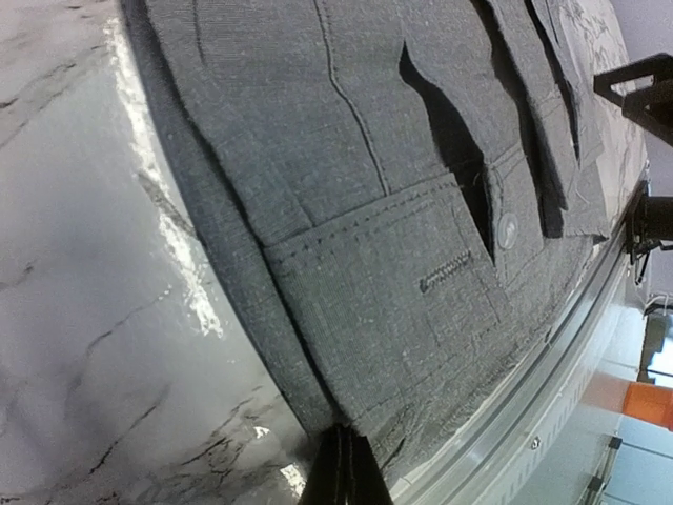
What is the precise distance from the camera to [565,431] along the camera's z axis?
9.74 inches

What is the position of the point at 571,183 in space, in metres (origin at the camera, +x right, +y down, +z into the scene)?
(0.112, -0.037, 0.146)

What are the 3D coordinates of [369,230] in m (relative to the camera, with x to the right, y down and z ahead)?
(0.006, -0.007, 0.084)

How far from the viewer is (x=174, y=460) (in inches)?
2.76

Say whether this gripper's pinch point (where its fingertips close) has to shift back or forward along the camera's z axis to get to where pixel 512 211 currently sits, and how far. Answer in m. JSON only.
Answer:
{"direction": "forward", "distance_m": 0.024}

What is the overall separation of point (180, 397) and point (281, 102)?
0.230ft

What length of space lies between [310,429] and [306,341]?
0.029 meters

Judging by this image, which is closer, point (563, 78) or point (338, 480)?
point (338, 480)

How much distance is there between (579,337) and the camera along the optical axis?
0.228m

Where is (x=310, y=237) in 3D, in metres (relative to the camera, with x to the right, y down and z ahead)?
(-0.007, -0.005, 0.078)

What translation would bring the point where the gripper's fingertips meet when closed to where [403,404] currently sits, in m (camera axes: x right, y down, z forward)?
(0.017, -0.011, 0.004)

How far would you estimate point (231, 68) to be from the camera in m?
0.066

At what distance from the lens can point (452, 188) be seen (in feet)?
0.324

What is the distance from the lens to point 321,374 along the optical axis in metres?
0.084

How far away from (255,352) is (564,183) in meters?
0.146

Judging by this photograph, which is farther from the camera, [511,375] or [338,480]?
[511,375]

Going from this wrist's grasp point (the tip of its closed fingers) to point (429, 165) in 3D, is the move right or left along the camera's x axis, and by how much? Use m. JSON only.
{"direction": "right", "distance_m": 0.023}

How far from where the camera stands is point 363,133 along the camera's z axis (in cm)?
8.2

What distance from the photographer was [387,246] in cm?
8.7

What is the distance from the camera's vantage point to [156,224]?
6.6 centimetres

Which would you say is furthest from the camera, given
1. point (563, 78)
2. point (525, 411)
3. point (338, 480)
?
point (525, 411)

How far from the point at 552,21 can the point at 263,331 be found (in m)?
0.228

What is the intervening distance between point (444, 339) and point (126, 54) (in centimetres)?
11.0

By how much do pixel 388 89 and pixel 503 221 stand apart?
0.193 feet

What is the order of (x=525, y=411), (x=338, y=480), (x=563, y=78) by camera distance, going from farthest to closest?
1. (x=525, y=411)
2. (x=563, y=78)
3. (x=338, y=480)

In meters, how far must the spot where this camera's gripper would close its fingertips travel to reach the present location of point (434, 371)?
0.034

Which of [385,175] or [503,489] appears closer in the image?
[385,175]
